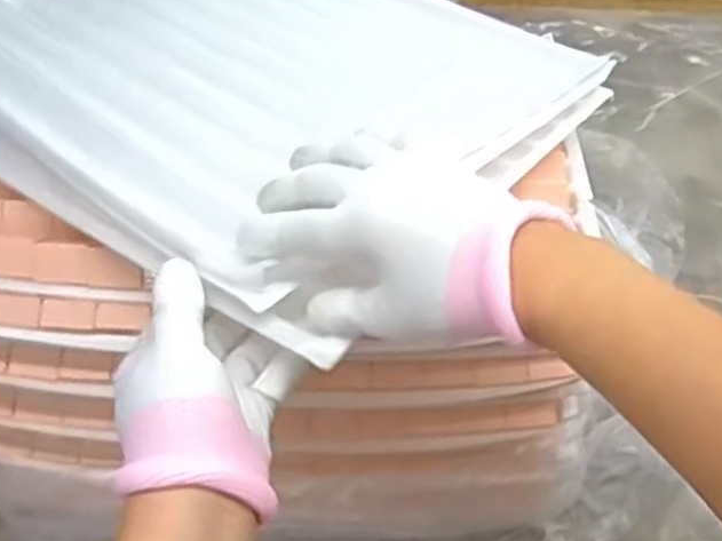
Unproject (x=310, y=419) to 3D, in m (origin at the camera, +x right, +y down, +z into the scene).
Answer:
(-0.030, 0.092, 0.538)

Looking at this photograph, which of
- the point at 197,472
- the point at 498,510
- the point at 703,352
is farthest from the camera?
the point at 498,510

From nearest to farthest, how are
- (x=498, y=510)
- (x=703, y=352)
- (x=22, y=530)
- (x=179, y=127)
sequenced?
(x=703, y=352)
(x=179, y=127)
(x=498, y=510)
(x=22, y=530)

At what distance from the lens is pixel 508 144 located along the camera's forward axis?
0.498 meters

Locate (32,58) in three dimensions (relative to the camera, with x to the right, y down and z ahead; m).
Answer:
(-0.209, -0.136, 0.550)

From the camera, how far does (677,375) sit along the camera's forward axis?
300 mm

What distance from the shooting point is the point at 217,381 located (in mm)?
358

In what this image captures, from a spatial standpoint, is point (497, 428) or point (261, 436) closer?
point (261, 436)

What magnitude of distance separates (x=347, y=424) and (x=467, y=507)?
0.098m

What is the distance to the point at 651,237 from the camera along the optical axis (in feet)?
2.464

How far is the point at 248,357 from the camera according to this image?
0.430 metres

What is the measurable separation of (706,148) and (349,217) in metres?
0.744

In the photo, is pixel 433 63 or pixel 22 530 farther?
pixel 22 530

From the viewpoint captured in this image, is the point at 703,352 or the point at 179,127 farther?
the point at 179,127

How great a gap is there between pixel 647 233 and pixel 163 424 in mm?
545

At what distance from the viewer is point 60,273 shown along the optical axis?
48.1cm

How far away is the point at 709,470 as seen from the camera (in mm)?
305

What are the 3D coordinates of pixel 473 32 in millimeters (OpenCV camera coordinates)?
(81, -173, 597)

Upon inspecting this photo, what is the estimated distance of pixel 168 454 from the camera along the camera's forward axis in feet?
1.103

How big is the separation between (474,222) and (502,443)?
23.4 cm

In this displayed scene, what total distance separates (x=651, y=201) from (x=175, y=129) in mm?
481

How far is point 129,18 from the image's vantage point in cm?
60.4

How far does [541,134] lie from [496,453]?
201mm
